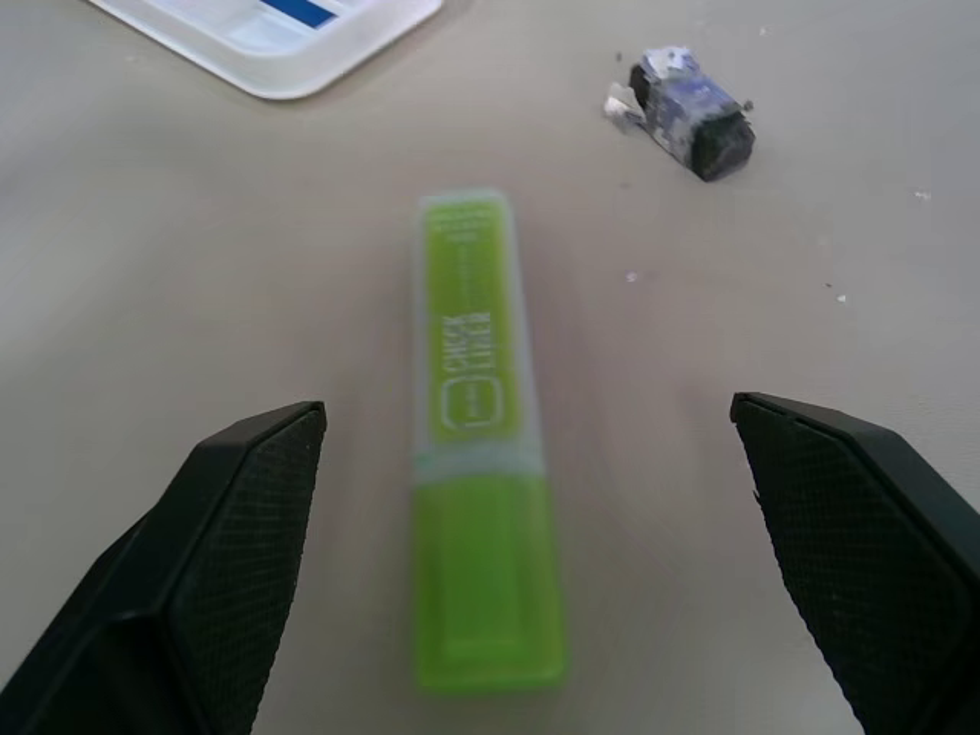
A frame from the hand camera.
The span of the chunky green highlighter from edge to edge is 0.022 m.
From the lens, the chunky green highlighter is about 0.105 m away.
